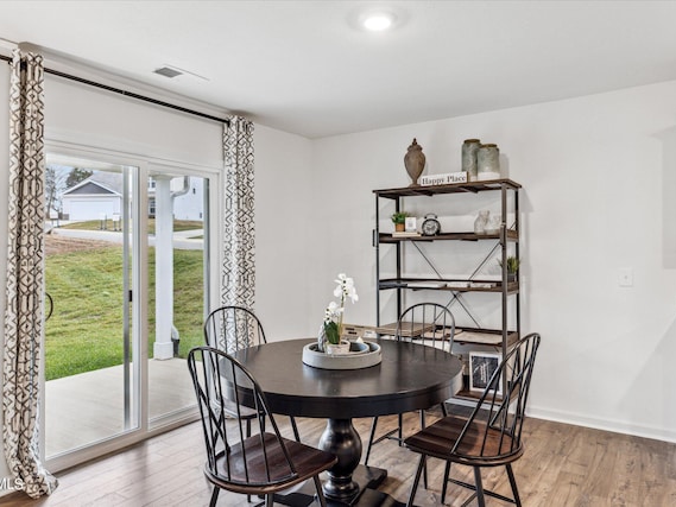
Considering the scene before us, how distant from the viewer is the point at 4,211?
2.70 metres

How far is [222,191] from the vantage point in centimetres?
407

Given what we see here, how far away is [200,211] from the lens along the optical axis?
3.98m

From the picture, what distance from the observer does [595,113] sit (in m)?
3.58

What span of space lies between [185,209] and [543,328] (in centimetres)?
298

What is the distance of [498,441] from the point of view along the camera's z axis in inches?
85.9

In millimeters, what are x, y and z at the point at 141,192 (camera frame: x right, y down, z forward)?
(-1396, -432, 3440)

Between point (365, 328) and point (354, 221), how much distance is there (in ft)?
3.68

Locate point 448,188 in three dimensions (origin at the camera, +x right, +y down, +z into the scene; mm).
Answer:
(894, -530, 3899)

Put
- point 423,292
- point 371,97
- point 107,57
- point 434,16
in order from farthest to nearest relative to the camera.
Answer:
point 423,292
point 371,97
point 107,57
point 434,16

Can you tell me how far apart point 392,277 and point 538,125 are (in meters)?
1.79

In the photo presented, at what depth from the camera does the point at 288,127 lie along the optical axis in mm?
4569

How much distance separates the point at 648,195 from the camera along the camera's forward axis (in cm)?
340

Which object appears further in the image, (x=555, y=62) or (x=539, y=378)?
(x=539, y=378)

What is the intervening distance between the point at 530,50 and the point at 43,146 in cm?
286

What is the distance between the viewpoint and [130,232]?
3413 millimetres

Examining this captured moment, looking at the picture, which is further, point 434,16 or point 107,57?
point 107,57

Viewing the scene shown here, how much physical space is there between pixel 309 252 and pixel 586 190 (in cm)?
263

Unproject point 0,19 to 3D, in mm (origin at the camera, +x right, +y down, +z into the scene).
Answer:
(-1682, -1167, 2412)

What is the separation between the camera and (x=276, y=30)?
2535mm

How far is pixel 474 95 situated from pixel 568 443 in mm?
2563

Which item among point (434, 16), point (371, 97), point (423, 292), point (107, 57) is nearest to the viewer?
point (434, 16)

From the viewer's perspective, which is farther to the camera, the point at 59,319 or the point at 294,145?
the point at 294,145
